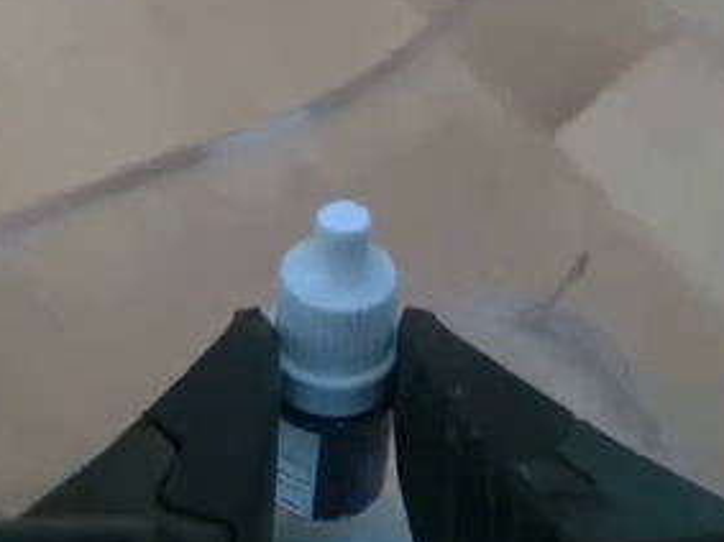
(1) distance from camera to the spot at pixel (x=239, y=164) (cm)?
Solution: around 18.6 cm
(2) Of the spot at pixel (x=377, y=364) and the spot at pixel (x=425, y=249), which one is farther from the camera?
Solution: the spot at pixel (x=425, y=249)
(3) Please tell me whether the spot at pixel (x=599, y=484) or the spot at pixel (x=333, y=29) is farther from the camera.
Solution: the spot at pixel (x=333, y=29)
(4) I'd like the distance from the camera to the spot at pixel (x=57, y=464). I need it in cm.
Solution: around 16.2 cm
(5) Along the viewing direction, how far away is the spot at pixel (x=515, y=233) (cm)?
Solution: around 18.3 cm
